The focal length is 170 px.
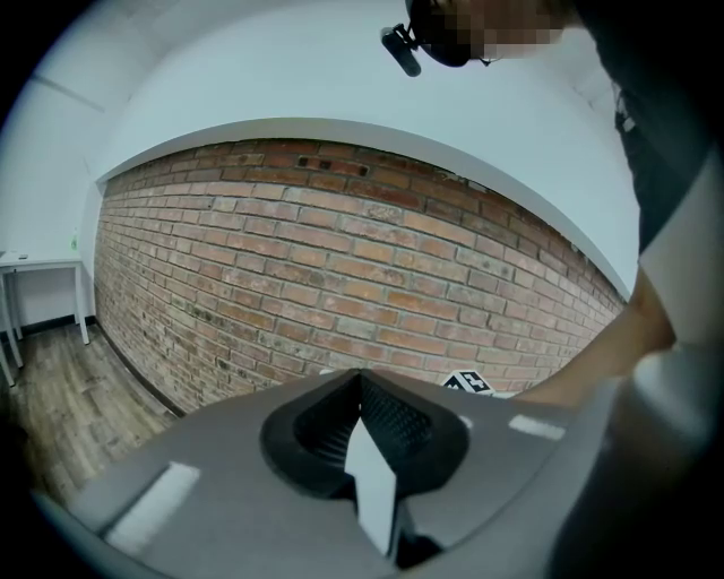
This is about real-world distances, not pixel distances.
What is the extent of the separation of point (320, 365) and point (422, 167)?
0.681m

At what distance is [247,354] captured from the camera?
0.501 meters

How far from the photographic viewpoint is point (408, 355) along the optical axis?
492 millimetres

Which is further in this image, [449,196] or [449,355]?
[449,355]

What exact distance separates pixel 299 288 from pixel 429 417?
0.474 metres

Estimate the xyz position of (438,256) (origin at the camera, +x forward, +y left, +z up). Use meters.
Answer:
(0.462, -0.219, 0.093)

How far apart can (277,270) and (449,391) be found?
0.507 metres

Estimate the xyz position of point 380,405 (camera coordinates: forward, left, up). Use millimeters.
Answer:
(81, -10, -63)

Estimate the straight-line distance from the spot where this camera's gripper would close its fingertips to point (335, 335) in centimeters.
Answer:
39.7

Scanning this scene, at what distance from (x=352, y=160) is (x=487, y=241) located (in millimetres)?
478

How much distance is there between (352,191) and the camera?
0.447 metres

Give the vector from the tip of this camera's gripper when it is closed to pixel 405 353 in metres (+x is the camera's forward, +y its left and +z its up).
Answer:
(0.382, -0.125, -0.144)

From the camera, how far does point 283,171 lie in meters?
0.442

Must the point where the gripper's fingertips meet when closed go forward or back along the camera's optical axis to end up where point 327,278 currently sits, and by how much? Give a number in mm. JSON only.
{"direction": "forward", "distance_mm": 363}

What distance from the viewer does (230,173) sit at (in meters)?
0.441

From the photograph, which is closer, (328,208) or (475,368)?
(328,208)

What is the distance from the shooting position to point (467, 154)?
0.303 meters

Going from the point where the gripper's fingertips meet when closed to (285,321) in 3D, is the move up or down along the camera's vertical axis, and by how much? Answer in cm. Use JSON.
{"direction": "down", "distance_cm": 4.7}

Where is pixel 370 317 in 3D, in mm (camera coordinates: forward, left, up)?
(482, -25, -82)

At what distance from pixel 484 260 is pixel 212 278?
895 millimetres

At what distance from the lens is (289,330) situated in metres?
0.489

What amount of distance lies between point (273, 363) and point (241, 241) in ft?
1.336

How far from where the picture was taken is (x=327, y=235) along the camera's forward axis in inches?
18.11

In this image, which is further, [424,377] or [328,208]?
[424,377]

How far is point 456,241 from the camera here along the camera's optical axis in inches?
17.97
